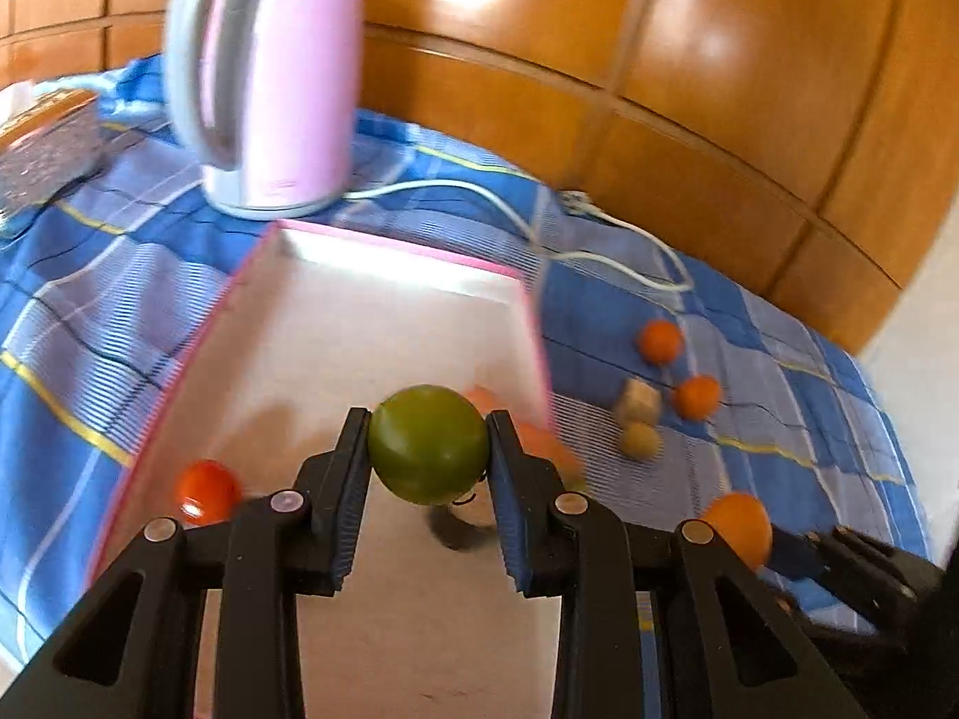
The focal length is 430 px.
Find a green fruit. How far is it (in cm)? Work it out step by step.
Position in the image: (428, 440)
Opposite edges: (367, 444), (488, 444)
Apparent size = 488 − 367 = 121 px
True size ≈ 3.1 cm
Depth = focal length × true size / apparent size = 430 × 3.1 / 121 = 11.0 cm
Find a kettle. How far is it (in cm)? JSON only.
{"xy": [262, 29], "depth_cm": 23.7}
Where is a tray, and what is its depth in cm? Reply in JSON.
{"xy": [327, 321], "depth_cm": 26.9}
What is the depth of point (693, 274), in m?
0.466
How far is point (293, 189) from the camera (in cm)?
33.0
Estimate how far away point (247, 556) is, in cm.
6.0
